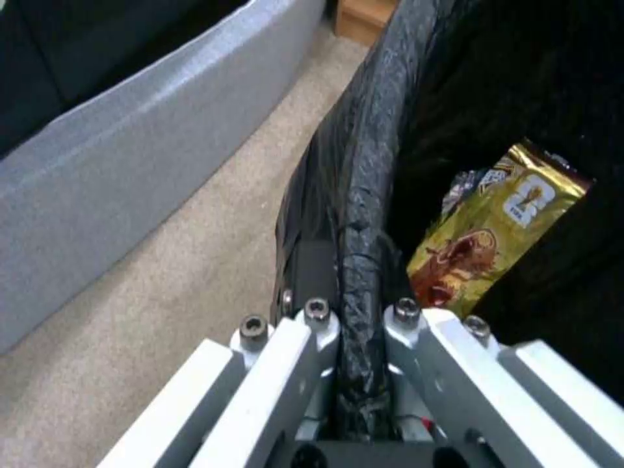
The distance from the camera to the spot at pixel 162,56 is 44 cm.
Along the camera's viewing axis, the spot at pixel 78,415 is 39 cm out.
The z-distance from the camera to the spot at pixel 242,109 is 58 cm.
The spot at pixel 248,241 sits 54 cm from the camera.
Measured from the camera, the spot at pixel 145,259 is 50 cm away.
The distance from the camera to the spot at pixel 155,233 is 52 cm.
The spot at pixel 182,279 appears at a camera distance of 49 cm.
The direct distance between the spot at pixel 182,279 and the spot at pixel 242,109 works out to 25 cm.
